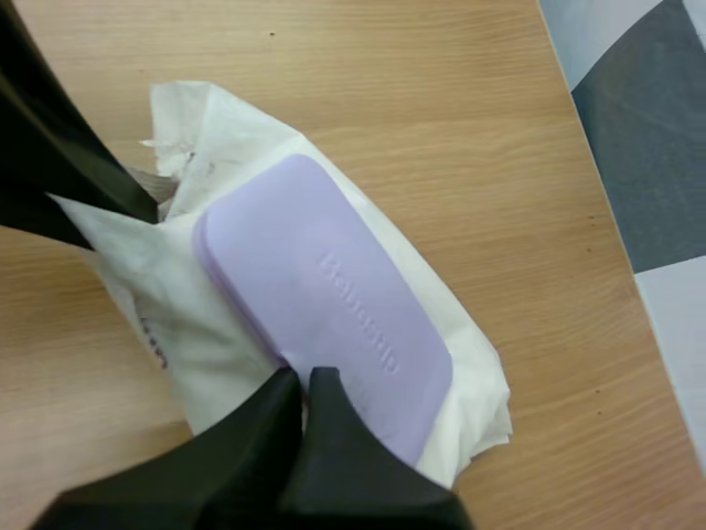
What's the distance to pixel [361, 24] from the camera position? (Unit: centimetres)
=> 28.4 cm.
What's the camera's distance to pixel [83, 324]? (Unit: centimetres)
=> Its depth is about 20.0 cm.
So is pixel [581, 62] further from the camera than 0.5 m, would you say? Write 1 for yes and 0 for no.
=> 0
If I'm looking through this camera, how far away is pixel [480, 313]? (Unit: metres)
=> It's about 0.258 m away.
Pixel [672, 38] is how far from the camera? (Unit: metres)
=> Roughly 0.264 m from the viewpoint.
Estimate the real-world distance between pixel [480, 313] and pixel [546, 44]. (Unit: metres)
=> Roughly 0.226 m in a straight line.
